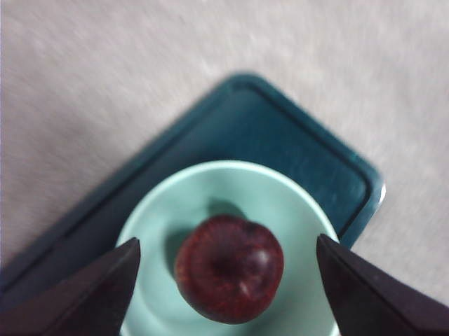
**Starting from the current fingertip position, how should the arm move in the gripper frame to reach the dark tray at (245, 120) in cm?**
right: 1.2 cm, up: 1.5 cm, forward: 16.0 cm

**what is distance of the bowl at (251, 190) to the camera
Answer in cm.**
21.2 cm

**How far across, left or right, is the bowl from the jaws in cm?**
right: 1.3 cm

